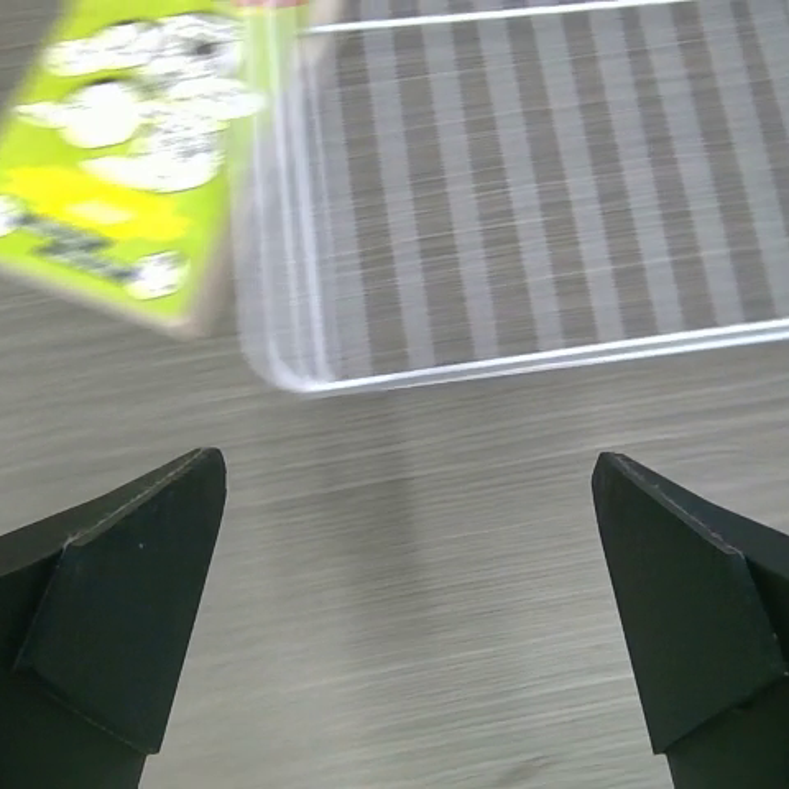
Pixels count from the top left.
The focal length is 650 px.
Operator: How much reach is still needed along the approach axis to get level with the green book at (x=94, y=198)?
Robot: 18.4 cm along the approach axis.
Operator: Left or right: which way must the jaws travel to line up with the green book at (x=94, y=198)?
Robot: Hmm, left.
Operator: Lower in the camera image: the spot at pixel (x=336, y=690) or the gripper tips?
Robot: In the camera image, the spot at pixel (x=336, y=690) appears lower than the gripper tips.
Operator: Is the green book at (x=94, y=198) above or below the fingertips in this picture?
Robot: The green book at (x=94, y=198) appears above the fingertips in the picture.
